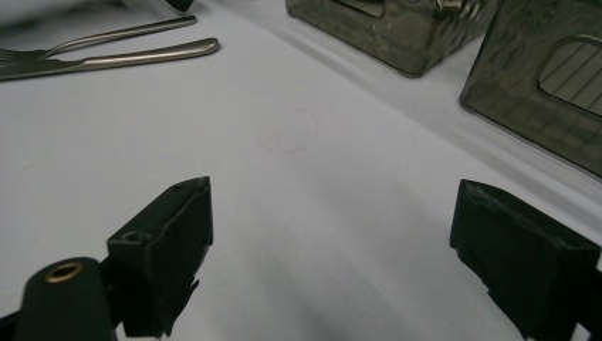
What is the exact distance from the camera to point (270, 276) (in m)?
0.139

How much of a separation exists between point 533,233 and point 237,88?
200 millimetres

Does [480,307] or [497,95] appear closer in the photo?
[480,307]

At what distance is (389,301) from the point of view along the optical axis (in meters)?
0.129

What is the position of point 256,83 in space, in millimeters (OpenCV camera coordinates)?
(-33, -64, 228)

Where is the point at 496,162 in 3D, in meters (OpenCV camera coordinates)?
(0.107, -0.004, 0.168)

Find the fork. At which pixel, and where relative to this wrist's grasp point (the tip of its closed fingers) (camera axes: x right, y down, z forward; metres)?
(107,34), offset (-0.185, -0.130, 0.167)

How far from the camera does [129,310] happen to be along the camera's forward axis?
0.066m

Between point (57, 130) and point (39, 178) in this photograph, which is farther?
point (57, 130)

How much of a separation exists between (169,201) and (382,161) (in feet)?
0.411

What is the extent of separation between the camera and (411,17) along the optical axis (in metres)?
0.191

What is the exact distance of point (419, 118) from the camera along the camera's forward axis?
7.60 inches

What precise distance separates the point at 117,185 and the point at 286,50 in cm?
16.0

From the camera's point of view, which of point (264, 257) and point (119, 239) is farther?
point (264, 257)

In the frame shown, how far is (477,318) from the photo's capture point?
0.402 ft

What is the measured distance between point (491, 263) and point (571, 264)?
0.77 inches

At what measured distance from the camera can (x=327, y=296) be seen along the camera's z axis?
5.21 inches

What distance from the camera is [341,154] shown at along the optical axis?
0.591 ft
